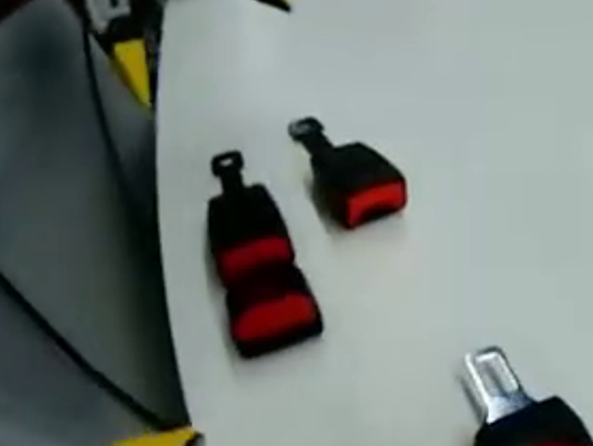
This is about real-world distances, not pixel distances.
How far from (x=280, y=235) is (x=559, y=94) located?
0.374 metres

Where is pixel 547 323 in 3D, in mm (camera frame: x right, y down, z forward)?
(147, 60, 235)

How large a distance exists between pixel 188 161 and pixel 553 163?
12.88 inches

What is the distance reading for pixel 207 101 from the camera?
496 mm

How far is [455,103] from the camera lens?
0.429m

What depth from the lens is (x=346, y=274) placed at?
0.941ft

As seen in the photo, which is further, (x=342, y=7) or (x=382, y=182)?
(x=342, y=7)

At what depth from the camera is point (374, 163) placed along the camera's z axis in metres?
0.315

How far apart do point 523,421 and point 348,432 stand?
0.087 m

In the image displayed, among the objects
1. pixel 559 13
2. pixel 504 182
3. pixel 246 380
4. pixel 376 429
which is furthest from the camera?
pixel 559 13

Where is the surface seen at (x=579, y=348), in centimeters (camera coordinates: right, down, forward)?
(16.1, 7.3, 21.7)

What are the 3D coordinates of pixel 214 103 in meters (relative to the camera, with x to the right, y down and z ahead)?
(-0.095, -0.131, 0.488)

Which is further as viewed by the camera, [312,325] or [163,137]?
[163,137]

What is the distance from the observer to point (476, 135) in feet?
1.263

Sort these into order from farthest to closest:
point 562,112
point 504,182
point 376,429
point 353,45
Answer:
point 353,45 > point 562,112 > point 504,182 > point 376,429

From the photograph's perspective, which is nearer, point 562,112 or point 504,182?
point 504,182

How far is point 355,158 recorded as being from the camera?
0.324 metres

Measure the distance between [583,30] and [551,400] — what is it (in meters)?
0.696

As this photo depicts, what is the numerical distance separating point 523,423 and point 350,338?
0.109 m

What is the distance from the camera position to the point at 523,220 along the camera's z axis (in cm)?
29.9

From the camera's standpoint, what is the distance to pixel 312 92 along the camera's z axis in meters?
0.477

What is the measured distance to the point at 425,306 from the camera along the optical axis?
259 mm

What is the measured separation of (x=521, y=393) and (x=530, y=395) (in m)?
0.012
